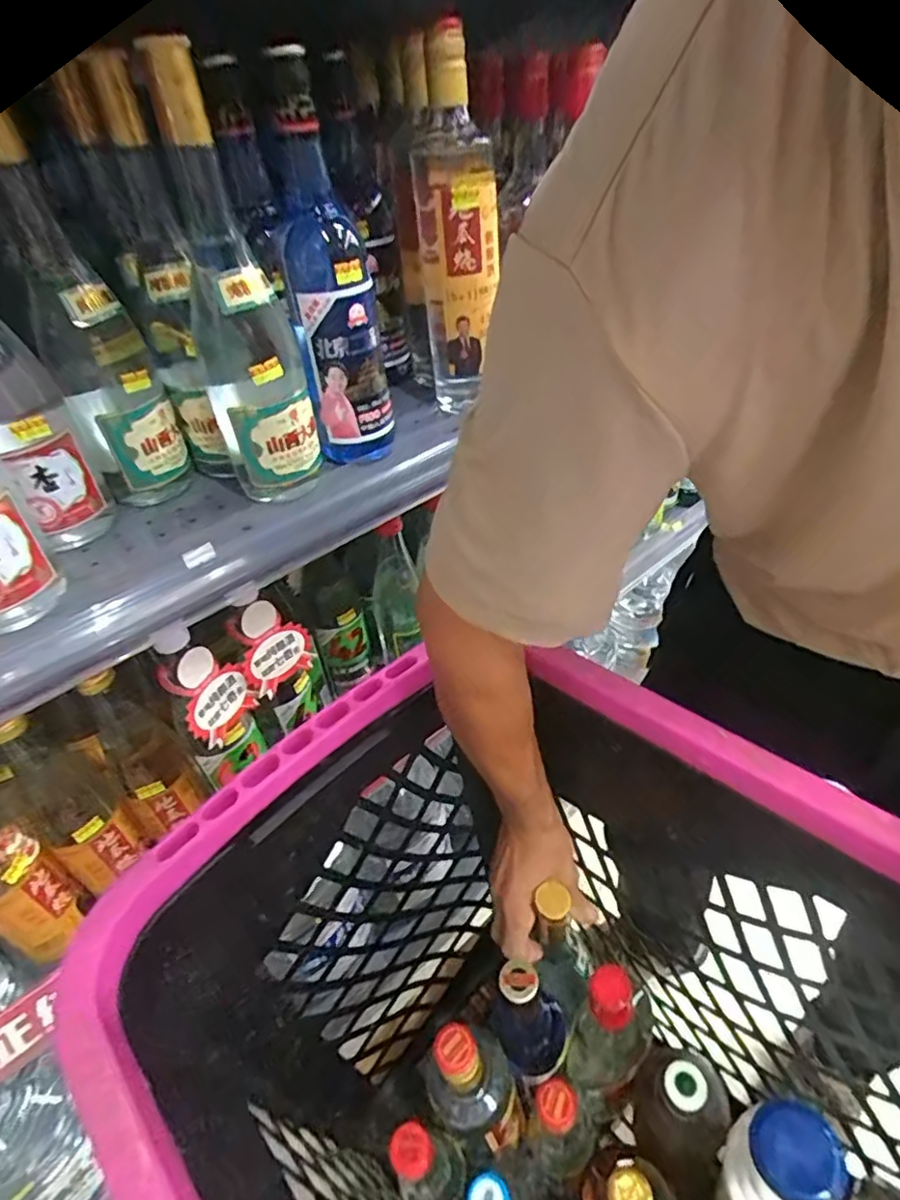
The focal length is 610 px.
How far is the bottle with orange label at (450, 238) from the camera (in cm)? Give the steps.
Endpoints: (434, 22), (472, 398)
Real size ≈ 31.6 cm
Size in pixels = sqrt((472 - 434)^2 + (398 - 22)^2) = 378 px
Distance from the camera = focal length * real size / size in pixels = 610 * 31.6 / 378 = 51.0 cm
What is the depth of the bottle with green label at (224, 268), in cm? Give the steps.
Endpoints: (170, 35), (287, 500)
Real size ≈ 32.8 cm
Size in pixels = sqrt((287 - 170)^2 + (500 - 35)^2) = 479 px
Distance from the camera = focal length * real size / size in pixels = 610 * 32.8 / 479 = 41.8 cm
